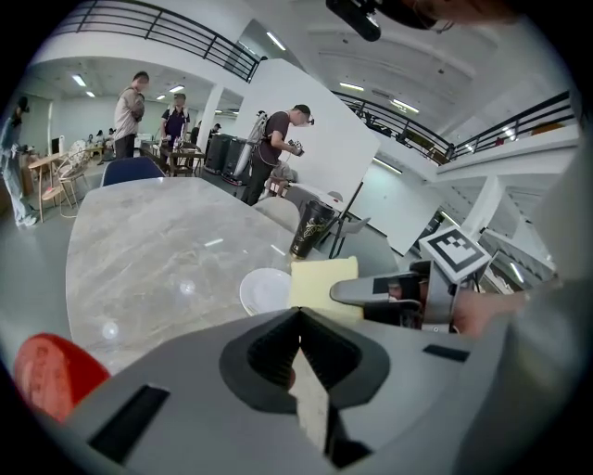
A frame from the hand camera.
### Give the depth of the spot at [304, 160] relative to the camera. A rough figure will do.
Maybe 9 feet.

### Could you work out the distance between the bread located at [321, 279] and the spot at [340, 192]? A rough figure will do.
I'd say 9 feet.

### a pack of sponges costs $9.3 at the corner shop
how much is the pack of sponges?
$9.3

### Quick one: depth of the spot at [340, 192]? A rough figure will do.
Its depth is about 9 feet.

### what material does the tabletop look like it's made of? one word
marble

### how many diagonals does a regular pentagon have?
a regular pentagon has five diagonals.

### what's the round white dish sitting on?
the big pale table

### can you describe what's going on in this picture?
a gripper is reaching over a pale, shiny table while another gripper on the right is by a soft yellow, squarish piece. there's a white dish and a dark tumbler-like container nearby, plus something red at the left edge. several people are standing around in a big white room with railings up above.

